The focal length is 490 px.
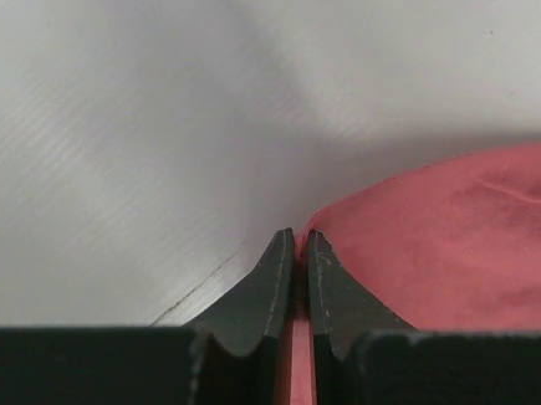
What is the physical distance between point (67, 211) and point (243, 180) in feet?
0.221

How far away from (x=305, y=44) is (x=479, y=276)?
111mm

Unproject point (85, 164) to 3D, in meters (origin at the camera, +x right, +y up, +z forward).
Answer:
(-0.069, 0.014, 0.187)

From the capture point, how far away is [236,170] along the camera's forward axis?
0.189 m

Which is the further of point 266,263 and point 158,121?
point 158,121

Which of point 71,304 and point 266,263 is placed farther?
point 71,304

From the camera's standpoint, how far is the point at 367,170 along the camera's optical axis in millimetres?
191

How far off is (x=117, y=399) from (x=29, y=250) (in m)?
0.182

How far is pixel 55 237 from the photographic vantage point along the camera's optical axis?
0.634ft

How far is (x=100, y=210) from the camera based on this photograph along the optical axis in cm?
19.1

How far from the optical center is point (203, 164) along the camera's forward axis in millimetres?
188

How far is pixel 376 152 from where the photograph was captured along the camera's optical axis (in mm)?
189

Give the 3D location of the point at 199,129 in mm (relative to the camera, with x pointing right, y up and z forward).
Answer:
(-26, 27, 185)

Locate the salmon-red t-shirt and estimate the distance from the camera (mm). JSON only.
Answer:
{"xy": [503, 252], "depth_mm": 182}

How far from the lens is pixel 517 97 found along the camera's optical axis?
0.610 ft

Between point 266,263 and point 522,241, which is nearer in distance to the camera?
point 266,263

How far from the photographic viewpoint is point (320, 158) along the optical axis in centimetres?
18.9

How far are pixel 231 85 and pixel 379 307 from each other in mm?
118

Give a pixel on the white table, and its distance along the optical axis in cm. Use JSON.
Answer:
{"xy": [154, 66], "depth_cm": 17.9}
